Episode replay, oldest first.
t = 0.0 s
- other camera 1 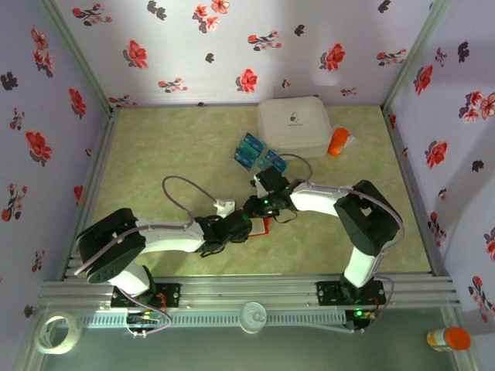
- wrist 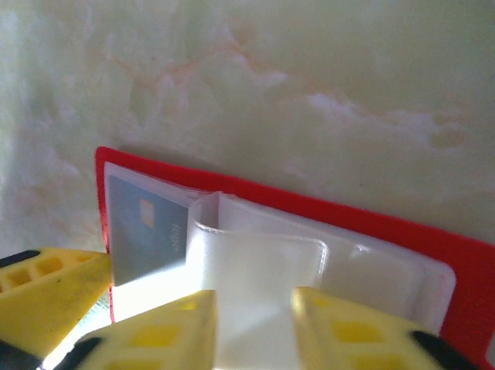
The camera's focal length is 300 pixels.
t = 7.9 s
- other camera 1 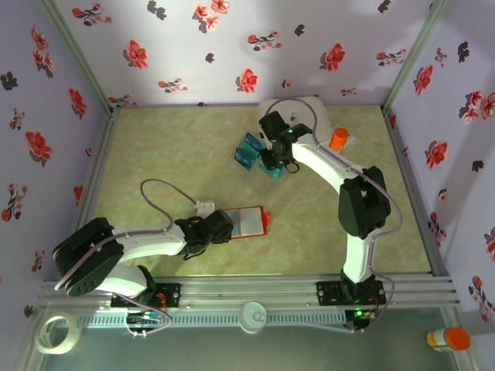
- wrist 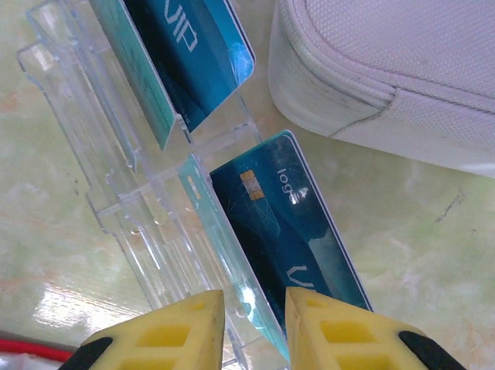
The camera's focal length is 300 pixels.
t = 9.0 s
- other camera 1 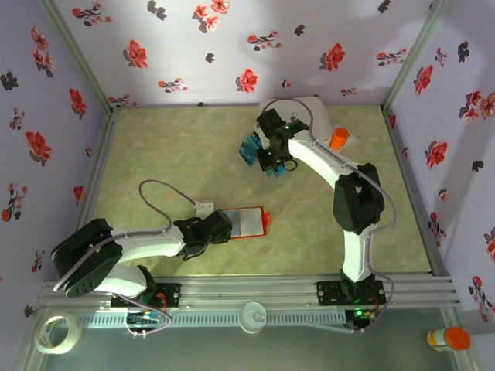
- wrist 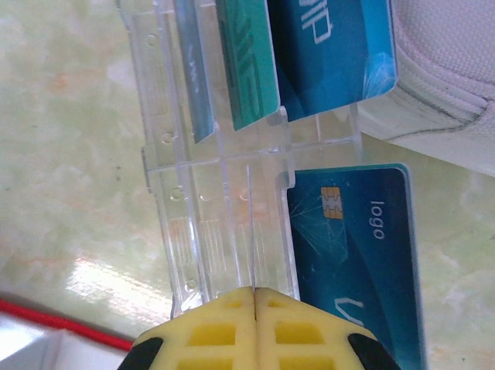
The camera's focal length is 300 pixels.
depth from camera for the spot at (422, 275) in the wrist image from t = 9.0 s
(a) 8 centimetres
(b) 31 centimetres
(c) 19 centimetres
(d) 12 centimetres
c
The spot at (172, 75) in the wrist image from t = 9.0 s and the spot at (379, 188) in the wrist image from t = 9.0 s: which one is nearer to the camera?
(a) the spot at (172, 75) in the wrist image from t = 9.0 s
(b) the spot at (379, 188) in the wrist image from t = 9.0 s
b
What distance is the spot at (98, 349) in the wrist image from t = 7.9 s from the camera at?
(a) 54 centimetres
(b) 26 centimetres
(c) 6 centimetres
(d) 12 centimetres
c
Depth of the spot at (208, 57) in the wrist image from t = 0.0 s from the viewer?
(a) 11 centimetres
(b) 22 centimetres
a
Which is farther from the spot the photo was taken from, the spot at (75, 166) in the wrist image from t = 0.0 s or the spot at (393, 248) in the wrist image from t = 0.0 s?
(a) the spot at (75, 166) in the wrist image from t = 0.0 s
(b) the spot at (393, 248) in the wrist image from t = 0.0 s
a
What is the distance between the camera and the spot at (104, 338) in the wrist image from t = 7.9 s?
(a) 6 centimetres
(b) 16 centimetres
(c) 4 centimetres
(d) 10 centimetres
a
